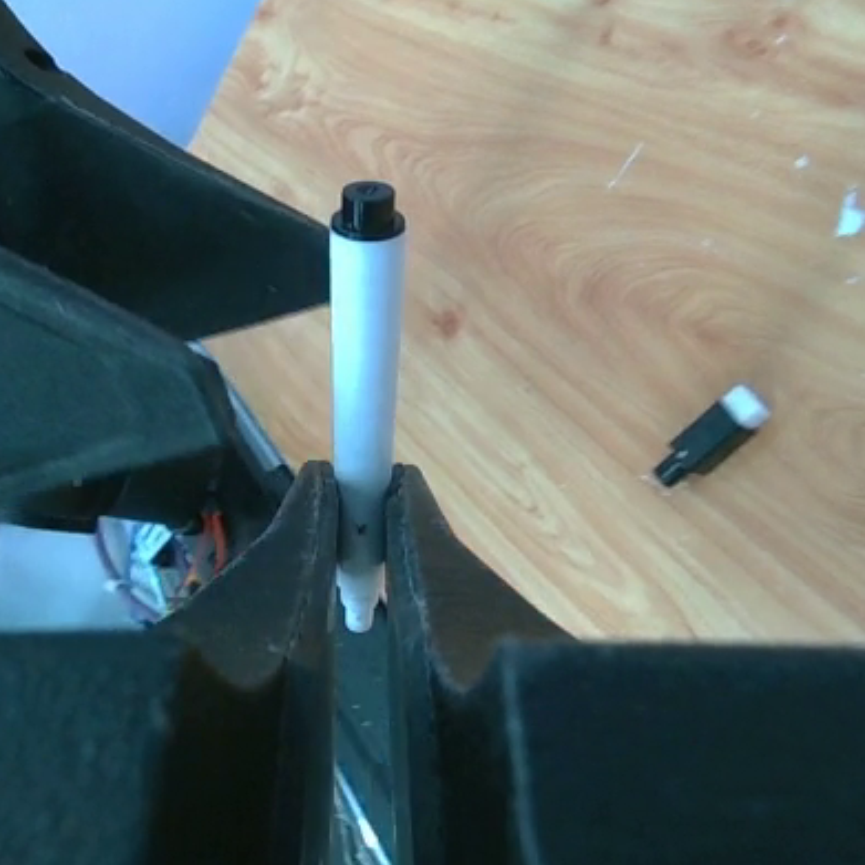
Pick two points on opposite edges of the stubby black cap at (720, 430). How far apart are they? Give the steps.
True size ~ 4.3 cm
Opposite edges: (660, 483), (759, 396)
Size in the image = sqrt((759 - 660)**2 + (483 - 396)**2) = 132 px
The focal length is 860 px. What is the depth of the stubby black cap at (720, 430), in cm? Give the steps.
Distance = focal length * true size / size in the image = 860 * 4.3 / 132 = 28.0 cm
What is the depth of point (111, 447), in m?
0.119
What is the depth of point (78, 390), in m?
0.117
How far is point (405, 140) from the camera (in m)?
0.455
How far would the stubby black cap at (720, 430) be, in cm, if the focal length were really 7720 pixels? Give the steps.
Distance = focal length * true size / size in the image = 7720 * 4.3 / 132 = 251.5 cm
